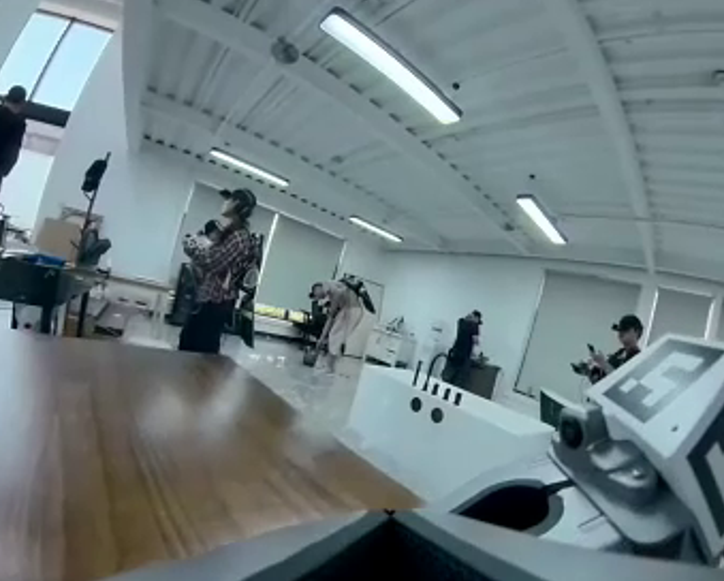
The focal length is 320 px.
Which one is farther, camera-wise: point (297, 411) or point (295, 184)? Point (295, 184).
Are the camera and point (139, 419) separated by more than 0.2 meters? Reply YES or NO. YES.
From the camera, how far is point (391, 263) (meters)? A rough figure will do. About 5.6 meters.
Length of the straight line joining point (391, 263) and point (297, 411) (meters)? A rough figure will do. About 5.0 meters.
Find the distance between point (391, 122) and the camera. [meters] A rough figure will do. About 3.0 meters.
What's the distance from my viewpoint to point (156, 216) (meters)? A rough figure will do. About 4.9 meters.
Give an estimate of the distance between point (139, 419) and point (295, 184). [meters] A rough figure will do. About 4.8 meters.
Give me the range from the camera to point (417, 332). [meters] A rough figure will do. About 5.1 meters.
